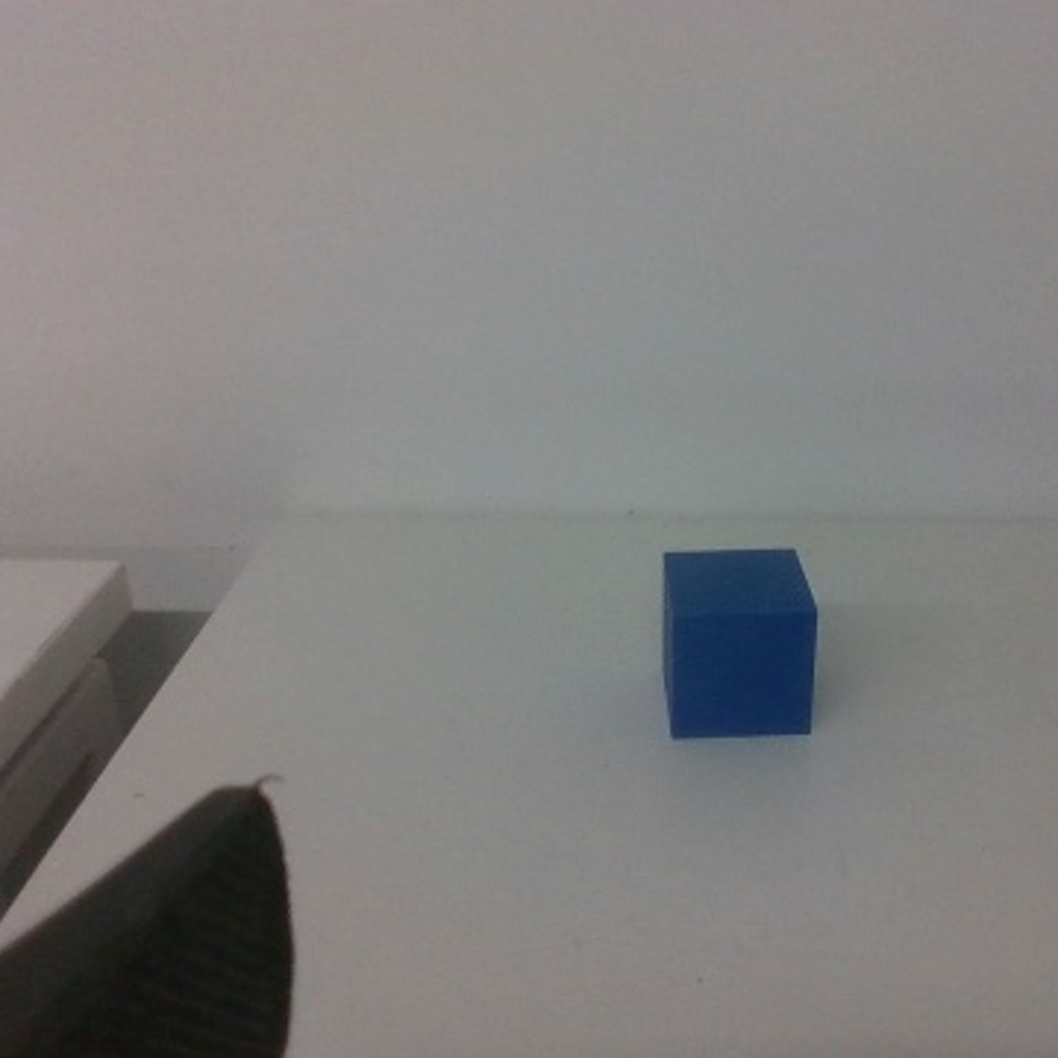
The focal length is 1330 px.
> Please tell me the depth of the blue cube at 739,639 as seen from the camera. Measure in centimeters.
~44.3 centimeters
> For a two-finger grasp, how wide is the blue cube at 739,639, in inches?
~2.0 inches
